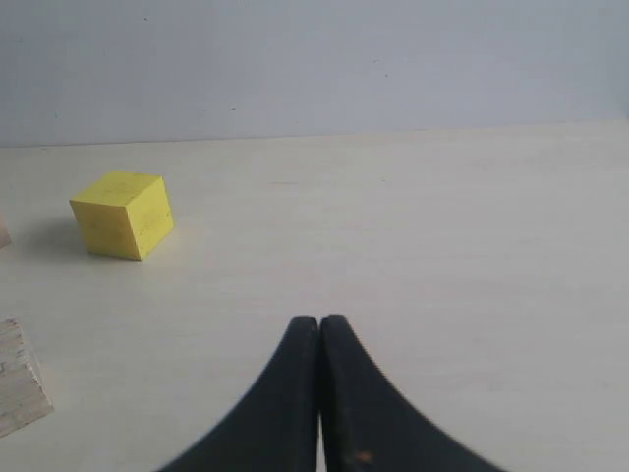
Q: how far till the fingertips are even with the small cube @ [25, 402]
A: Approx. 15 cm
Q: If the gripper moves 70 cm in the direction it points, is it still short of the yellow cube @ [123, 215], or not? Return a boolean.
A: False
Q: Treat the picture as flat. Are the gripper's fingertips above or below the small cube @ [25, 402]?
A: Above
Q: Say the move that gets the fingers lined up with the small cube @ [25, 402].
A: 18 cm to the left and 15 cm down
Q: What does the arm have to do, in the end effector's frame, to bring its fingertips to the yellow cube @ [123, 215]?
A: 17 cm to the left, 8 cm down and 31 cm forward
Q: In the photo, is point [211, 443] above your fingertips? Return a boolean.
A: False
